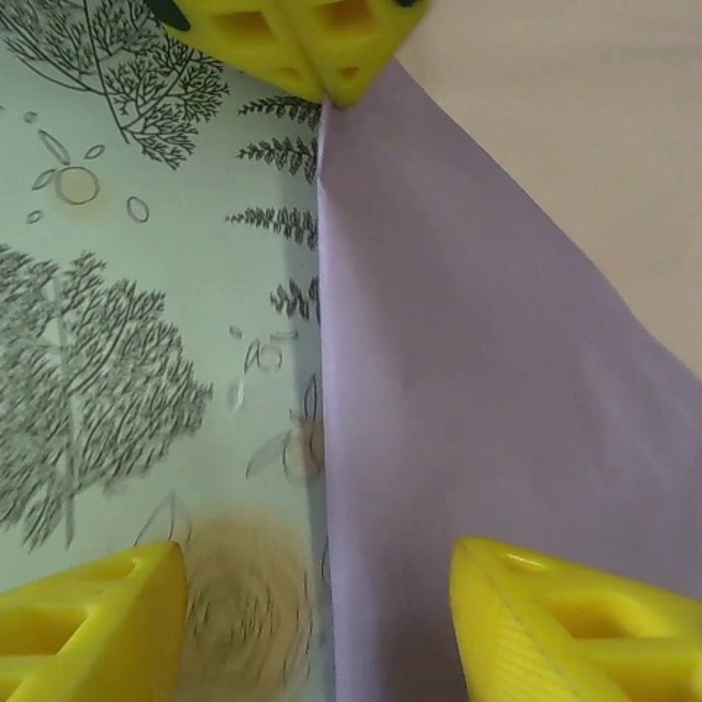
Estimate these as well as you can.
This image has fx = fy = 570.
| lateral move to align with the lilac paper at (503, 402) (cm; use signs: + is right) | 5.1 |
| the lilac paper at (503, 402) depth (cm) | 15.2 |
